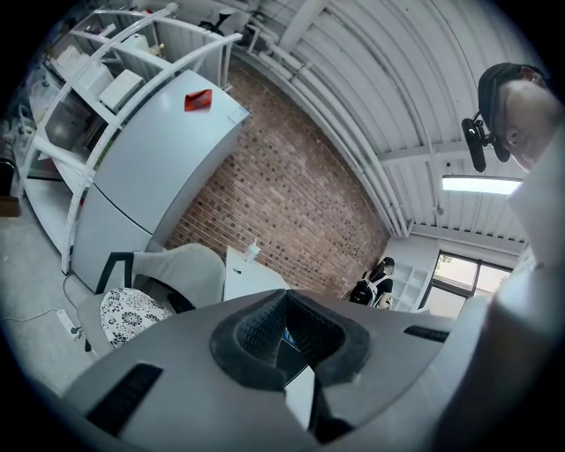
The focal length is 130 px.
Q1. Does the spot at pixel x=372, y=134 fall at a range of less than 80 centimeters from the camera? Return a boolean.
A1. false

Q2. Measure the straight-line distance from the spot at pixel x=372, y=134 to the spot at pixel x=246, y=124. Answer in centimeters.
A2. Best guess: 166.0 centimeters.

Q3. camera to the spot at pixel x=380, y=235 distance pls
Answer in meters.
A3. About 2.457 meters from the camera.

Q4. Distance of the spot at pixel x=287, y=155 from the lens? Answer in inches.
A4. 54.4 inches, roughly.

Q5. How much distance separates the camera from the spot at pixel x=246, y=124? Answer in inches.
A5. I'd say 45.1 inches.

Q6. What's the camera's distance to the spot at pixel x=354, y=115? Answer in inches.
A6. Maybe 53.6 inches.

